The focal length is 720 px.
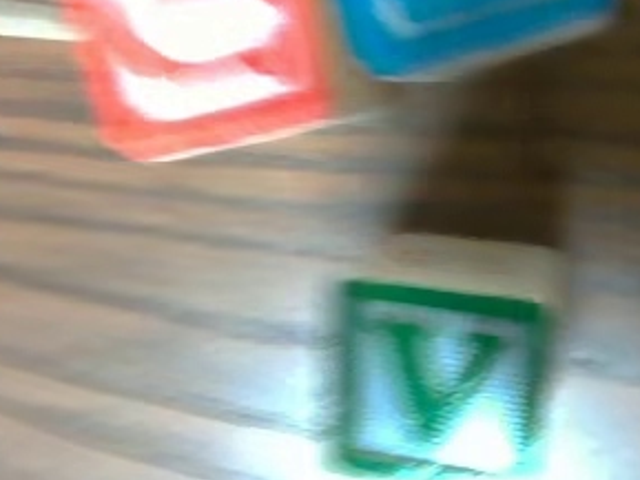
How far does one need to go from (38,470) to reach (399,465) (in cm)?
9.7

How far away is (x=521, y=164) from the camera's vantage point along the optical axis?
0.374 ft

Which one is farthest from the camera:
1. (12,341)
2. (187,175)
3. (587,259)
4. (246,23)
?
(12,341)

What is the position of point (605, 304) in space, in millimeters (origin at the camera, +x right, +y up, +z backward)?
(47, -11, -114)

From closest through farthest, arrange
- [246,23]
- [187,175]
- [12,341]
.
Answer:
[246,23] → [187,175] → [12,341]

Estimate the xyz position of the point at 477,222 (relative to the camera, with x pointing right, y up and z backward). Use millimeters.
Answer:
(27, 3, -118)

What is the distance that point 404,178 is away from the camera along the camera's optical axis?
121 millimetres

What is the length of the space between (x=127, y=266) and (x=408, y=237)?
5.7 cm

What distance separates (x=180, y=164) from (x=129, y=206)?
0.014 metres

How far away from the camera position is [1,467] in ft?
0.544

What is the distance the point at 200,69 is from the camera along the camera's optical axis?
97mm

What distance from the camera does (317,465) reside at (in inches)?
5.45

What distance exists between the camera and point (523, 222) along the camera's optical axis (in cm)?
11.6

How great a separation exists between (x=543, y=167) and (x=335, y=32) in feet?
0.140

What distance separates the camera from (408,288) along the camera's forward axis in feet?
0.306

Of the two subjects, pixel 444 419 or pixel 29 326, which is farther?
pixel 29 326

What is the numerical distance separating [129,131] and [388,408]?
5.1 centimetres

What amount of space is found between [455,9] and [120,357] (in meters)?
0.099

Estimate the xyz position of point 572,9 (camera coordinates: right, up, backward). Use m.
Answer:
(0.029, 0.026, -0.079)

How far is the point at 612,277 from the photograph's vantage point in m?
0.112

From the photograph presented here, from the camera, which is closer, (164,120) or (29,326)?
(164,120)

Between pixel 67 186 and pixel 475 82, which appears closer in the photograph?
pixel 475 82

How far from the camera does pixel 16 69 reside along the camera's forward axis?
0.469ft
